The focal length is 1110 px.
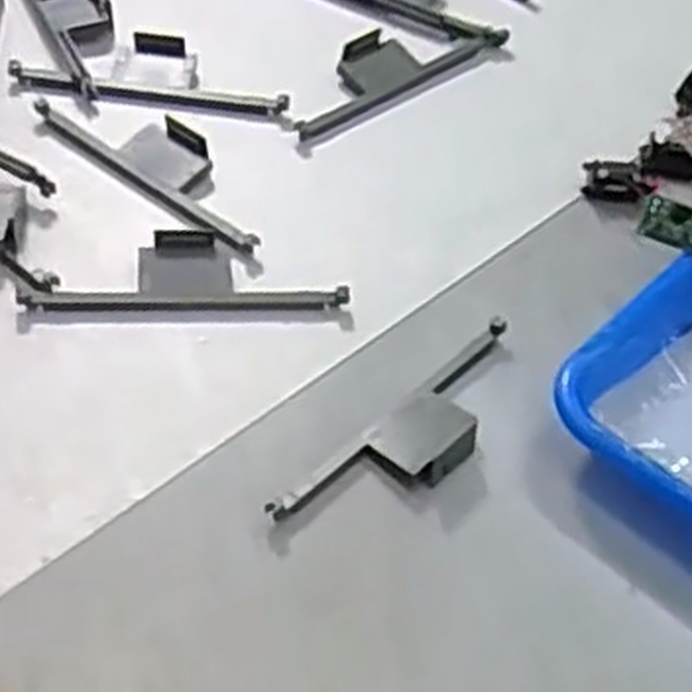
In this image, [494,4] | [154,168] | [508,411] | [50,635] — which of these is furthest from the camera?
[494,4]

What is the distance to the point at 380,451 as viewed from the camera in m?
0.428

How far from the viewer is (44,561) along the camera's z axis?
0.392 metres

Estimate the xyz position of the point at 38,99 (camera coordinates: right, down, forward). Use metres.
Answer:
(-0.153, -0.122, 0.553)

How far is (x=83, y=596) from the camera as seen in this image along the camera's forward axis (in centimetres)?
37.9

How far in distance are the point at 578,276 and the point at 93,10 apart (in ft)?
0.966

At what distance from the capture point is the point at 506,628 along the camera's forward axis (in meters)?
0.395

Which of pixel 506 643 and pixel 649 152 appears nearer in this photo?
pixel 506 643

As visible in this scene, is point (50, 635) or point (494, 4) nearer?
point (50, 635)

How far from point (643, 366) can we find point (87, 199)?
261 mm

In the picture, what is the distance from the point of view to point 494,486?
43.1 cm

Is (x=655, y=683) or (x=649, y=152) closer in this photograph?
(x=655, y=683)

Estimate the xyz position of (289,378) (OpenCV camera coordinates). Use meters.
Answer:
(-0.023, 0.014, 0.456)

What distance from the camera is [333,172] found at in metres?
0.556

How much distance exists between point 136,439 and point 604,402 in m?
0.188

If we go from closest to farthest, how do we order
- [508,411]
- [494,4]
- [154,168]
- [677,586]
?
[677,586]
[508,411]
[154,168]
[494,4]

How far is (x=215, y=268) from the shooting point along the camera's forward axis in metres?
0.490

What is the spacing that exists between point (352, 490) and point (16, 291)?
16.8cm

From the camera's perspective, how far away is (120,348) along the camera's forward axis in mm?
461

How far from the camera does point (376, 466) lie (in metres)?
0.429

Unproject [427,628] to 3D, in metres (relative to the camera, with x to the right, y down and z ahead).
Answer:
(0.029, 0.101, 0.391)

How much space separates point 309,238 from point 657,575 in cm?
21.9

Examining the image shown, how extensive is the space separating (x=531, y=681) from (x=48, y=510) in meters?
0.186
